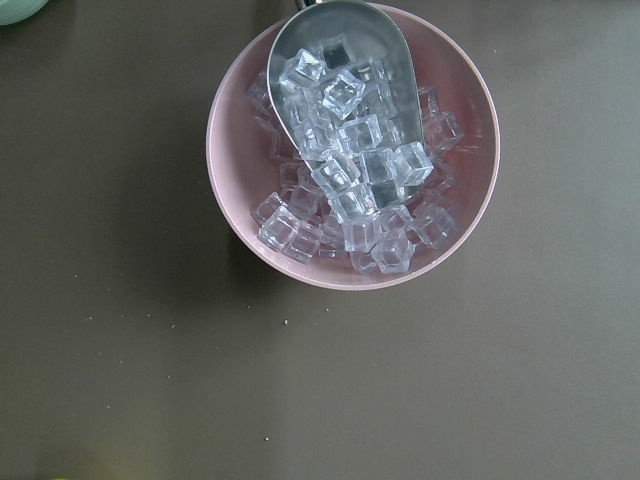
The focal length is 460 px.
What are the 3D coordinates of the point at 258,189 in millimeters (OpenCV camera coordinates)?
(-51, -40, 374)

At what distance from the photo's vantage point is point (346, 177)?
322mm

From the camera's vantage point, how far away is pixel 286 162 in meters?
0.386

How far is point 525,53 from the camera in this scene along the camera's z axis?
41.5 cm

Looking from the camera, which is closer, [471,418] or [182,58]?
[471,418]

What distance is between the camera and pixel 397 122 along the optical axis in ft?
1.072

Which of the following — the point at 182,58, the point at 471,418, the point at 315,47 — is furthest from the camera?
the point at 182,58

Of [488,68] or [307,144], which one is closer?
[307,144]

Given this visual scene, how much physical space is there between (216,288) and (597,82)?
1.262ft

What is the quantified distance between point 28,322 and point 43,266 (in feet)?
0.165

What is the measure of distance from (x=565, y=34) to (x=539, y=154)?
114mm

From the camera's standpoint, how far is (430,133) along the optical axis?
1.181 ft

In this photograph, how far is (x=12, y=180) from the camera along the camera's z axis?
1.359 feet

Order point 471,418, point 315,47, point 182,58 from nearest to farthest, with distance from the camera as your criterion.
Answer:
point 315,47
point 471,418
point 182,58

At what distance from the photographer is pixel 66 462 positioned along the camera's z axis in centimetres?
39.4

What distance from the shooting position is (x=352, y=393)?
1.295 ft

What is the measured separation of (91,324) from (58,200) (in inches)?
4.51

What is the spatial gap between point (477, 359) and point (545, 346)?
59 millimetres

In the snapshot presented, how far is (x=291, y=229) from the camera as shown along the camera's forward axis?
0.340 meters

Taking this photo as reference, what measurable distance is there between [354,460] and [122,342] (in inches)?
8.79

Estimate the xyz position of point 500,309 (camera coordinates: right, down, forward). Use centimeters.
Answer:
(15.4, 6.1, 39.8)

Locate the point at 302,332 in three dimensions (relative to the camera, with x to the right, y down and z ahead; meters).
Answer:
(-0.016, 0.081, 0.400)

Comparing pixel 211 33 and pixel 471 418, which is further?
pixel 211 33
